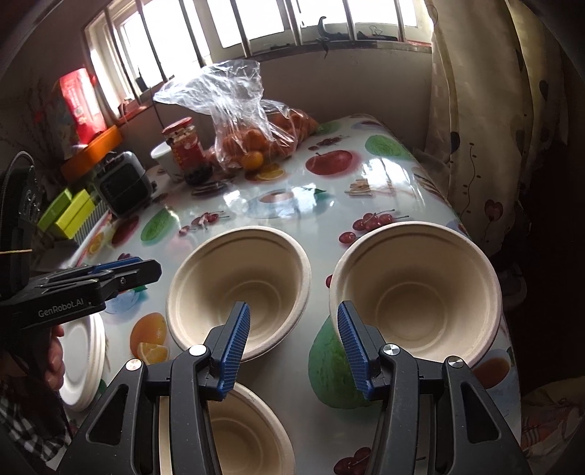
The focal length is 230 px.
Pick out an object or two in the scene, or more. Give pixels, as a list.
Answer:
- curtain (486, 121)

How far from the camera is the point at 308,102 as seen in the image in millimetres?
504

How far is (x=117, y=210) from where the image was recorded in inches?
15.54

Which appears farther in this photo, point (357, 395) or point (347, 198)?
point (347, 198)

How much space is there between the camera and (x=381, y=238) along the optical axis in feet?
0.581

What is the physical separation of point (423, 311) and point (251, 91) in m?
0.482

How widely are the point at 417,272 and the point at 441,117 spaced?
1.682ft

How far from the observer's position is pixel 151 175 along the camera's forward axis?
0.562m

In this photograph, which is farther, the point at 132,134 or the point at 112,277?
the point at 132,134

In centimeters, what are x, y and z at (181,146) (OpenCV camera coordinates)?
(-21.0, -19.3, 35.8)

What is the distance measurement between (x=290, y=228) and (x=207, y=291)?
0.125 m

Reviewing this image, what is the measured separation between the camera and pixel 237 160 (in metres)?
0.386

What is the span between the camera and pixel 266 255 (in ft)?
0.694

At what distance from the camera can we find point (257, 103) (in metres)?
0.374

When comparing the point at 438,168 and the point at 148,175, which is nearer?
the point at 438,168

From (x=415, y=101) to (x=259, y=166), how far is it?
1.568ft

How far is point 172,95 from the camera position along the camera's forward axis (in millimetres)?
357

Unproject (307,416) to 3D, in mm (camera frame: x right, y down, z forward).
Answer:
(12, 131, 139)
